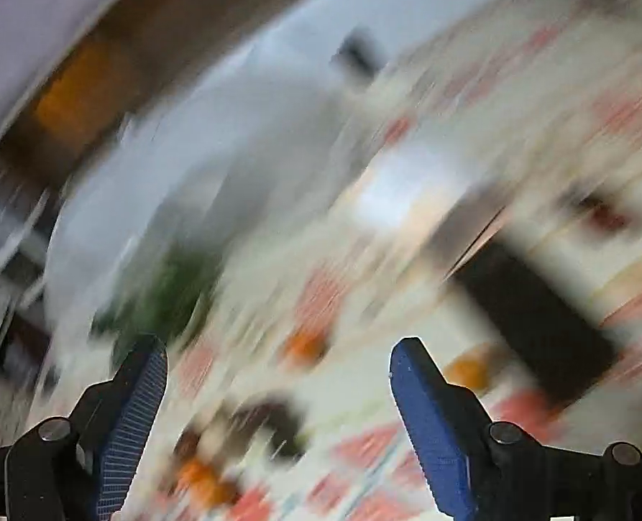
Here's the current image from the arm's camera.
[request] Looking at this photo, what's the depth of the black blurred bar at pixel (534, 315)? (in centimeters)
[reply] 31.0 centimeters
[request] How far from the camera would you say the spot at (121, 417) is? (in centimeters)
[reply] 8.3 centimeters
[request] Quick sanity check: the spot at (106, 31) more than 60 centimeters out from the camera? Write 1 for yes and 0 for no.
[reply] 1
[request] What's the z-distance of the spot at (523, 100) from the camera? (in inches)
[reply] 18.0 inches
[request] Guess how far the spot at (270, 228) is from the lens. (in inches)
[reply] 23.4 inches
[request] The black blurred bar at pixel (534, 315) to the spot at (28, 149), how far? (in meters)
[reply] 2.036 meters
